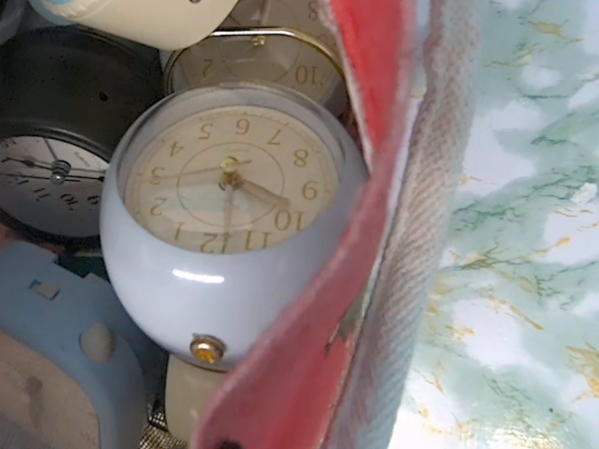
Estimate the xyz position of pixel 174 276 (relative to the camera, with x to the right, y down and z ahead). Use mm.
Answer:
(-37, 14, 177)

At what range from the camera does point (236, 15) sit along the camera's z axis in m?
0.232

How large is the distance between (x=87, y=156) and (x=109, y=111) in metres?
0.019

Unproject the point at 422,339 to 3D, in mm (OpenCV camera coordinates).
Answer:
(54, 49, 321)

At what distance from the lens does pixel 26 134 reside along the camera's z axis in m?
0.207

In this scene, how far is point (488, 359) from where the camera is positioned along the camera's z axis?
318 millimetres

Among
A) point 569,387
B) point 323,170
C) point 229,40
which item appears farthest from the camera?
point 569,387

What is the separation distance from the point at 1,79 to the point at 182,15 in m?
0.083

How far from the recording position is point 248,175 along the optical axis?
19.0 cm

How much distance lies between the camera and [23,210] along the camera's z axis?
239 mm

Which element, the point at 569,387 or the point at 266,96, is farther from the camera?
the point at 569,387

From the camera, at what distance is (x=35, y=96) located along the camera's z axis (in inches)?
8.32

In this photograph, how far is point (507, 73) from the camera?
300mm

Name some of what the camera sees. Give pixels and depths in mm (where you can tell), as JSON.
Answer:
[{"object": "blue square clock", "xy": [47, 377]}, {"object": "gold-rimmed clock", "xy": [255, 67]}, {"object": "cream dial", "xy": [216, 210], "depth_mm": 185}, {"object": "black round clock", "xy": [47, 144], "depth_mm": 209}]

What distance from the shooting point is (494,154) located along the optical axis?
0.305 metres

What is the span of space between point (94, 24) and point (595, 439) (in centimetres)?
27.4

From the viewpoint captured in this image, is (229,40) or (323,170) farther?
(229,40)

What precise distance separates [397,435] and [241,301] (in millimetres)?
178
